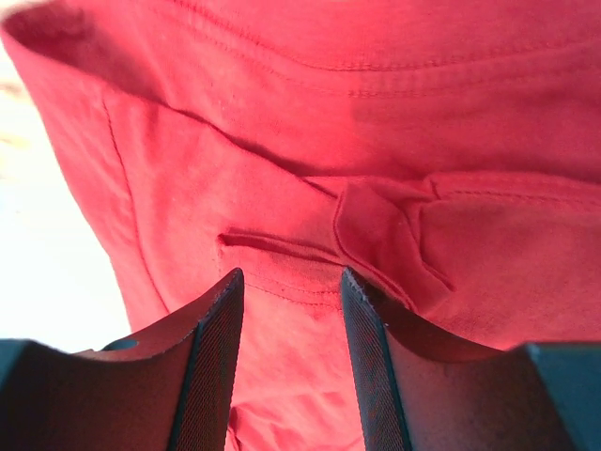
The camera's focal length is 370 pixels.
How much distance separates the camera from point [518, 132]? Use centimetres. 10.2 cm
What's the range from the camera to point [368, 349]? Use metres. 0.095 m
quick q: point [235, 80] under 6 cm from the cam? no
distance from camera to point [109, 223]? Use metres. 0.221 m
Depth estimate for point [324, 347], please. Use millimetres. 168 mm
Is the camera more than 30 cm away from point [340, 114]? no
